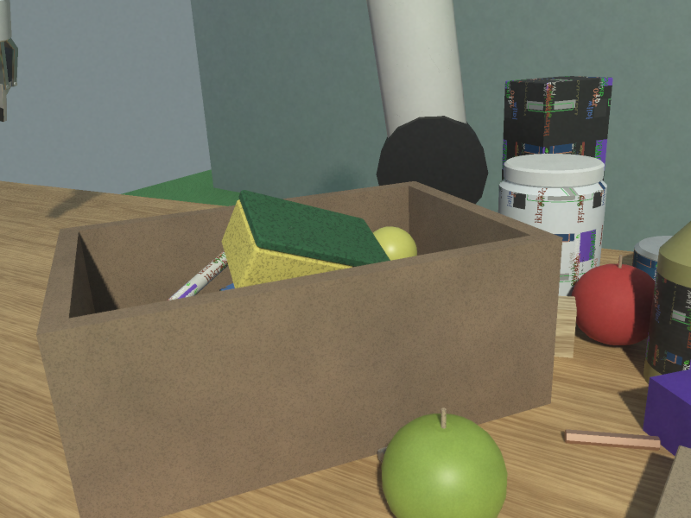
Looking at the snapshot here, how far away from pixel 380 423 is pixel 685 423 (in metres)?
0.175

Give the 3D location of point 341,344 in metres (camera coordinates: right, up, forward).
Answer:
(-0.002, -0.049, 0.345)

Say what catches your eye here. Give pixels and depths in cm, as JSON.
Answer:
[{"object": "sponge", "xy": [293, 241], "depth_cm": 34.7}]

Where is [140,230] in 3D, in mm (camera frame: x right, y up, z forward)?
(-158, 22, 469)

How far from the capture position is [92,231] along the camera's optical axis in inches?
17.98

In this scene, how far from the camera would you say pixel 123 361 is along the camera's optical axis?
0.990 feet

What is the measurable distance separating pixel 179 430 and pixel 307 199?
241mm

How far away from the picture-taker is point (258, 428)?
34.1 centimetres

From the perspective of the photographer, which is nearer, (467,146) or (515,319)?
(515,319)

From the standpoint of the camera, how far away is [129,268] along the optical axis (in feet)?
1.556

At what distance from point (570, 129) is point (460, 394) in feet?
1.076

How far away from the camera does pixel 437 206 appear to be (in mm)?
498

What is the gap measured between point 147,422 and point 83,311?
10.3 centimetres

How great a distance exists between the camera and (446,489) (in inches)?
11.07

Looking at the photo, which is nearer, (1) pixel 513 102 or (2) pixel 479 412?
(2) pixel 479 412

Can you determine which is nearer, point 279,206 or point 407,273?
point 407,273

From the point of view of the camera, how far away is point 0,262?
30.84 inches

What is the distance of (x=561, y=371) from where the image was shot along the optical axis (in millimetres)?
459
